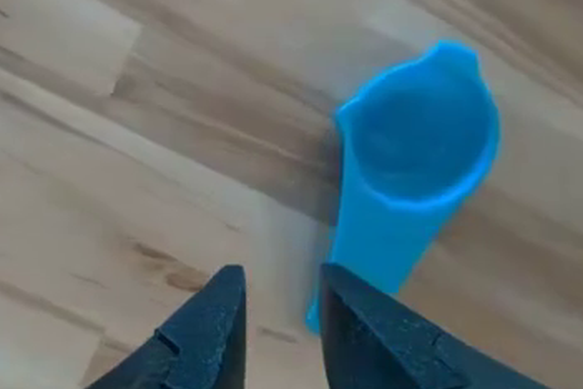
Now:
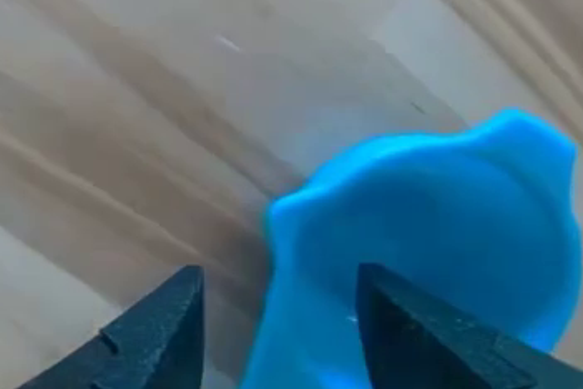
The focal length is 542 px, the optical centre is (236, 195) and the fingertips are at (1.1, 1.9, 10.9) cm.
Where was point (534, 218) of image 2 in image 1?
[465, 98]
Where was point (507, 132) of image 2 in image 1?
[439, 53]
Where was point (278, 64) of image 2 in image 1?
[319, 45]
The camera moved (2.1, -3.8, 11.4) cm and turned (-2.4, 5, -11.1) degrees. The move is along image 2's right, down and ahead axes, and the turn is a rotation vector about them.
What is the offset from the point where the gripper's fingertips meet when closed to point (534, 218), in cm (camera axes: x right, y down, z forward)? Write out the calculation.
Same point in image 1: (465, 98)
Lens distortion: small
Without the rotation = (465, 98) rotated by (2.4, -5, 11.1) degrees = (429, 119)
Parallax in x = 429 − 534 = -105 px
Pixels from centre = 429 − 236 = 193 px
Depth = (focal length × move right − pixels from centre × move ahead) ÷ parallax = (542 × 2.1 − 193 × 11.4) ÷ (-105) = (1138.2 − 2200.2) ÷ (-105) = -1062 ÷ (-105) = 10.1 cm
Right of the camera = (x − centre x) × depth ÷ focal length = (534 − 236) × 10.1 ÷ 542 = 5.6 cm
Down from the camera = (y − centre y) × depth ÷ focal length = (218 − 195) × 10.1 ÷ 542 = 0.4 cm
From the fingertips = (right, down, depth) − fingertips = (5.6, 0.4, 10.1) − (1.1, 1.9, 10.9) = (4.5, -1.5, -0.8) cm
Between the fingers? maybe
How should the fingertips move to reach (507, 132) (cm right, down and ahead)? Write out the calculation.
Same point in image 1: (439, 53)
Lens distortion: small
Without the rotation = (439, 53) rotated by (2.4, -5, 11.1) degrees = (414, 70)
Parallax in x = 414 − 507 = -93 px
Pixels from centre = 414 − 236 = 178 px
Depth = (focal length × move right − pixels from centre × move ahead) ÷ parallax = (542 × 2.1 − 178 × 11.4) ÷ (-93) = (1138.2 − 2029.2) ÷ (-93) = -891 ÷ (-93) = 9.6 cm
Right of the camera = (x − centre x) × depth ÷ focal length = (507 − 236) × 9.6 ÷ 542 = 4.8 cm
Down from the camera = (y − centre y) × depth ÷ focal length = (132 − 195) × 9.6 ÷ 542 = -1.1 cm
From the fingertips = (right, down, depth) − fingertips = (4.8, -1.1, 9.6) − (1.1, 1.9, 10.9) = (3.7, -3.0, -1.3) cm
Between the fingers? no
